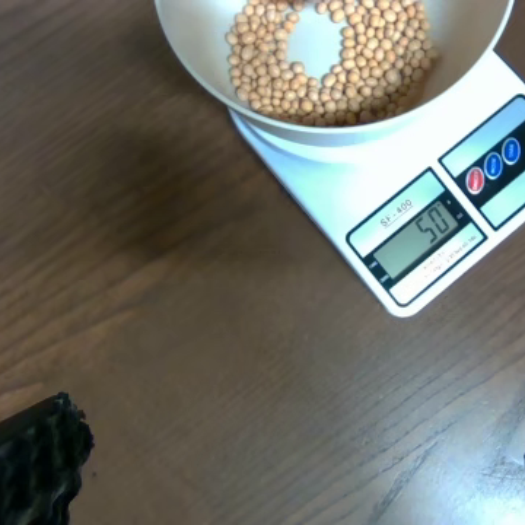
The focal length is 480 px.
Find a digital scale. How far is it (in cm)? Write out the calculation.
Position in the image: (416, 197)
Edges: (314, 220), (503, 62)
Size in pixels = √((503 - 314)² + (220 - 62)²) = 246 px
True size ≈ 15.4 cm
Depth = focal length · true size / size in pixels = 480 · 15.4 / 246 = 30.0 cm
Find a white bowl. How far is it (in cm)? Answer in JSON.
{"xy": [196, 38], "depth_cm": 24.4}
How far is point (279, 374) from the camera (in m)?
0.295
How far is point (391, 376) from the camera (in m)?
0.293
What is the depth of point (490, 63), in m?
0.293
